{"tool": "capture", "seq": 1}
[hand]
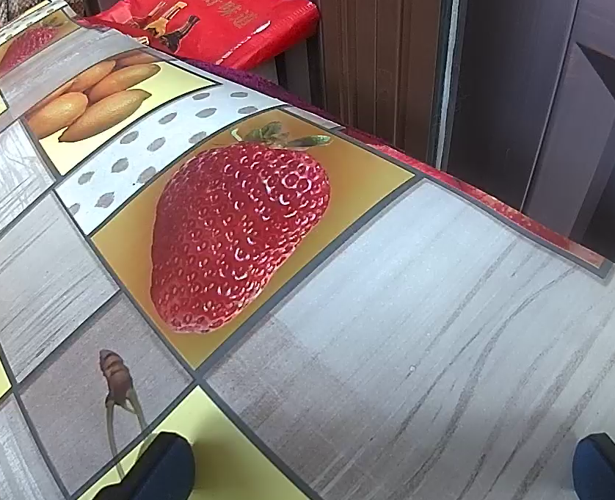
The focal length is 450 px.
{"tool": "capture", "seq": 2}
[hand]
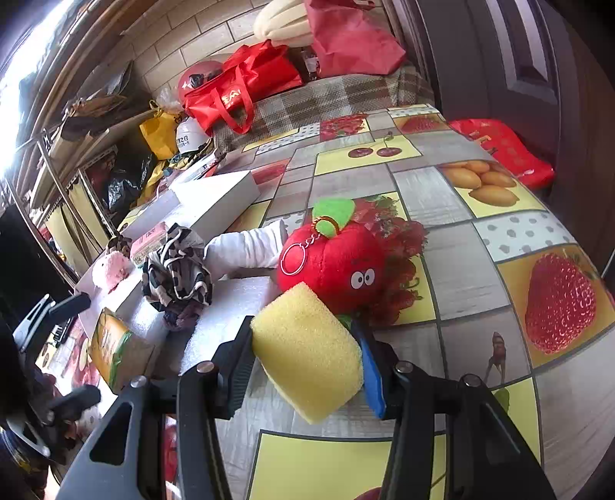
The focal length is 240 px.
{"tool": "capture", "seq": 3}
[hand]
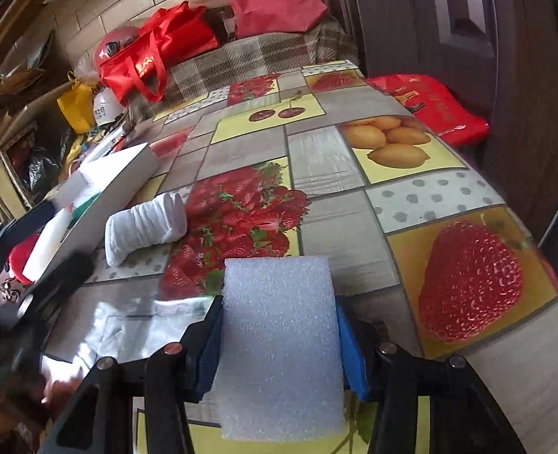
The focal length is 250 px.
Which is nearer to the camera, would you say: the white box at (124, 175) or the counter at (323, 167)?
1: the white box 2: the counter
2: the counter
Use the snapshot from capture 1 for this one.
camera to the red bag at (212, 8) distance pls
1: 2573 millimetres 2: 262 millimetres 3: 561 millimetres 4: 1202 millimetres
3: 561 millimetres
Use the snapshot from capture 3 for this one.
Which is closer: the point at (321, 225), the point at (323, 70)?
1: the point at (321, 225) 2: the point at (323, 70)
1: the point at (321, 225)
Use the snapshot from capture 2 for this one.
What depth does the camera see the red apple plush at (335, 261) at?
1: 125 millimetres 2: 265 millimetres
1: 125 millimetres
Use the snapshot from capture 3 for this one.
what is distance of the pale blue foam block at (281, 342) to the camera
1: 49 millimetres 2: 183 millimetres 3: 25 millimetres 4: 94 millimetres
4: 94 millimetres
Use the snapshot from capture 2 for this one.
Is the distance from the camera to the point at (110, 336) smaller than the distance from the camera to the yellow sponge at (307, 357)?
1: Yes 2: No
2: No
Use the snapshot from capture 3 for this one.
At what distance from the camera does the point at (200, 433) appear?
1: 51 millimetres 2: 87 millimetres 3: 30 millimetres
2: 87 millimetres
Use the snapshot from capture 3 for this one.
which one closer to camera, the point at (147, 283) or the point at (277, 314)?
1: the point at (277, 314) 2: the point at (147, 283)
1: the point at (277, 314)
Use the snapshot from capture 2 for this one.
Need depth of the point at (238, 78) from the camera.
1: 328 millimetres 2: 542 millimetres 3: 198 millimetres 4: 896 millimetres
2: 542 millimetres
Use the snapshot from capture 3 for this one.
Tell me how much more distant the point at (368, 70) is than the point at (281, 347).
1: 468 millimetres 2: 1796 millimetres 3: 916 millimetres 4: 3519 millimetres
1: 468 millimetres
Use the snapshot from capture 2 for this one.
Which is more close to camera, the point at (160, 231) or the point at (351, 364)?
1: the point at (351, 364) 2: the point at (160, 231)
1: the point at (351, 364)
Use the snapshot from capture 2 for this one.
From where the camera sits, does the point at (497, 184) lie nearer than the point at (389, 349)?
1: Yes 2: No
2: No
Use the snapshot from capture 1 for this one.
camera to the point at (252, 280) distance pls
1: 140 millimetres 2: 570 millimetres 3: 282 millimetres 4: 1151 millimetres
1: 140 millimetres
